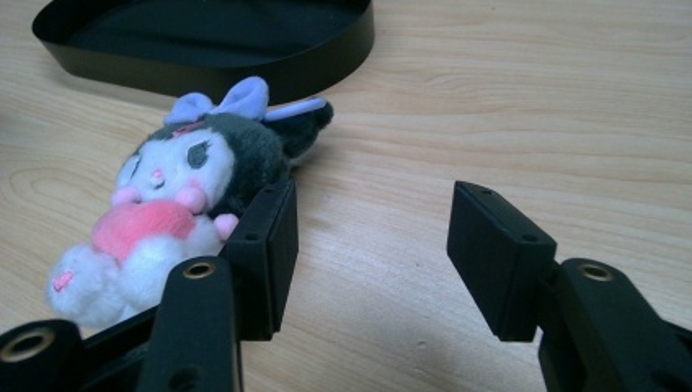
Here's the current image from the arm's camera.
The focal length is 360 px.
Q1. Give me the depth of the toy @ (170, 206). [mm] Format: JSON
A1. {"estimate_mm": 119}

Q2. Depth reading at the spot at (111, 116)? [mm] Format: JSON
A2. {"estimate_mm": 244}

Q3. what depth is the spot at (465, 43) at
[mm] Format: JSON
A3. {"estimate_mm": 244}

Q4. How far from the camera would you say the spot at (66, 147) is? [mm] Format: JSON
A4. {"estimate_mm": 228}

